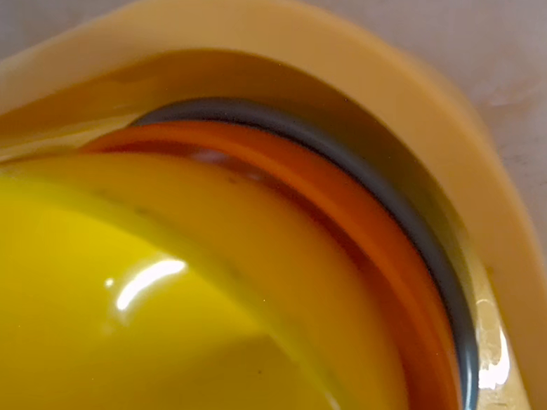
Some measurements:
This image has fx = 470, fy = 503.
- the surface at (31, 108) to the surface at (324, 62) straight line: 0.063 meters
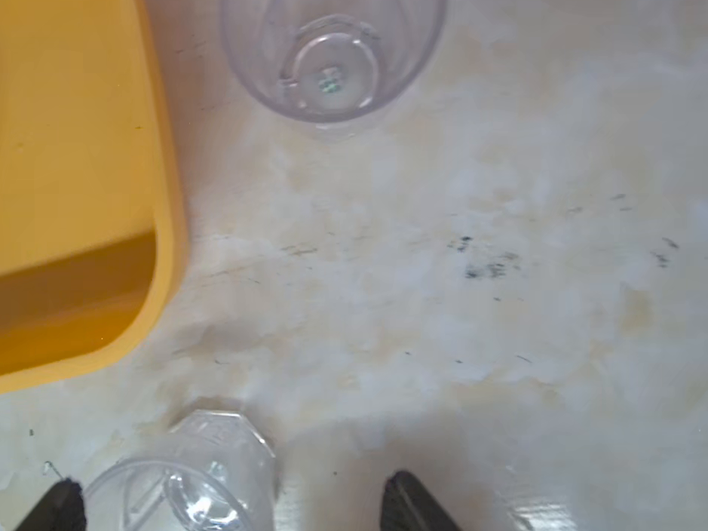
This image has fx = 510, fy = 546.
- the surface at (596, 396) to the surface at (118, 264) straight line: 0.250 meters
